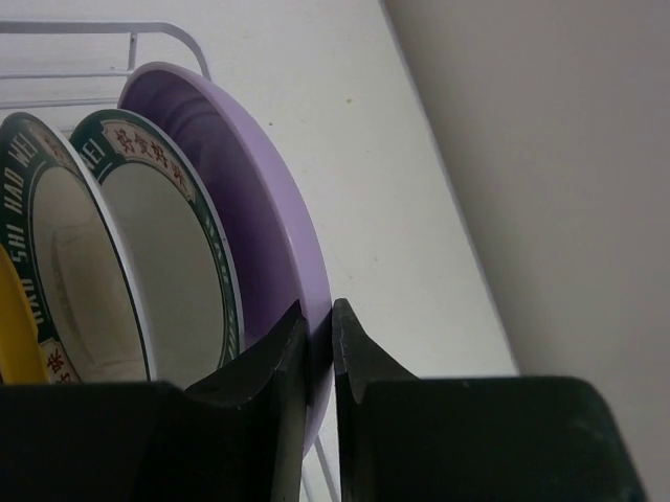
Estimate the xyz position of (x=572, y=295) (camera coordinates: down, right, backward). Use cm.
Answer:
(4.9, 27.7, -48.3)

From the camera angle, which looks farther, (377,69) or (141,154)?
(377,69)

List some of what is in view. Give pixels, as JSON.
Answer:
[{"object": "lavender plate", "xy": [257, 183]}]

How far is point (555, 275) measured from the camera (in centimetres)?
49.0

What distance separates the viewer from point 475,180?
20.63 inches

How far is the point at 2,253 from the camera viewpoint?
0.14m

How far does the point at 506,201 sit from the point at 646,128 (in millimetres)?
160

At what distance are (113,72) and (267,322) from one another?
0.887 ft

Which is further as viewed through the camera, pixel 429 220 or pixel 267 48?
pixel 429 220

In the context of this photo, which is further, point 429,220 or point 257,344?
point 429,220

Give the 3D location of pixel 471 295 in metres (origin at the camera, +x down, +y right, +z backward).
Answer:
(0.050, 0.162, -0.498)

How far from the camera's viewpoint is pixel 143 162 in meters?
0.15

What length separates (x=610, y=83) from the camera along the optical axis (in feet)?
1.25

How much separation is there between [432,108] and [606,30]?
197 mm

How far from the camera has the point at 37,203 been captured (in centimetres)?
14.9

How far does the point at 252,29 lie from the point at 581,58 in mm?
314

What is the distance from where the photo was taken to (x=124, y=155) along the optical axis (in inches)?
6.14

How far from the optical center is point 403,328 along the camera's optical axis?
1.433 ft
